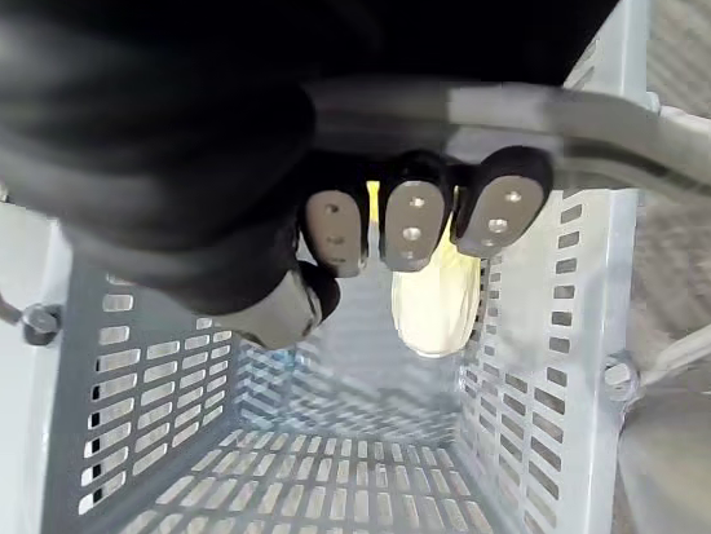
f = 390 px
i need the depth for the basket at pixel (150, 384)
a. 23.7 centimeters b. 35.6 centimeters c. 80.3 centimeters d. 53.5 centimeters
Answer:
a. 23.7 centimeters
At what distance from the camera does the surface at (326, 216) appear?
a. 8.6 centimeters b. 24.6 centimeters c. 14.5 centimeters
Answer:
a. 8.6 centimeters
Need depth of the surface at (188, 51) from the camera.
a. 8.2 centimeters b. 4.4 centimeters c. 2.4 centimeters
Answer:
b. 4.4 centimeters
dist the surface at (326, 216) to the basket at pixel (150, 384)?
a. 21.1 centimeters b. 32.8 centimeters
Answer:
a. 21.1 centimeters
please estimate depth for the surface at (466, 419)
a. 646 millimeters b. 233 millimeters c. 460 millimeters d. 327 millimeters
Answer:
d. 327 millimeters
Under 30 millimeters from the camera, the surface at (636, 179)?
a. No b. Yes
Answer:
a. No
